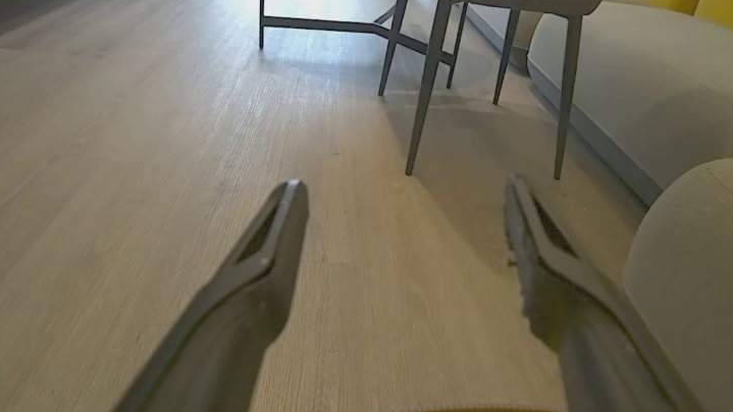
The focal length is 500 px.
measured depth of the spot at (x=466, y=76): 178.5cm.
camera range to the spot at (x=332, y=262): 92.0cm.
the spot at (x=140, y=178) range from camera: 109.8cm.
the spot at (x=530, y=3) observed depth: 98.3cm.
